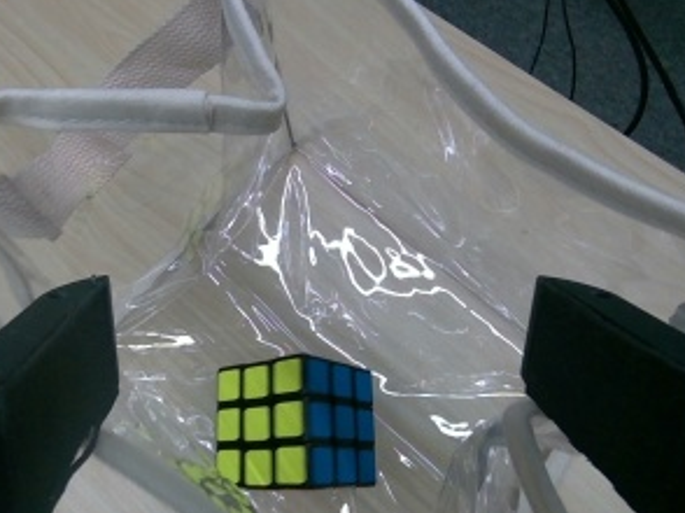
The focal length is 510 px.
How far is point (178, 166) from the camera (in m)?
0.345
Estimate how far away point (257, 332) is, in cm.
30.4
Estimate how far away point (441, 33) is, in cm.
36.4
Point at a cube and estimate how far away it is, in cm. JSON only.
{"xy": [297, 399], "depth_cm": 23.6}
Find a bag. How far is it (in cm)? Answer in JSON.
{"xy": [315, 201], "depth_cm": 33.2}
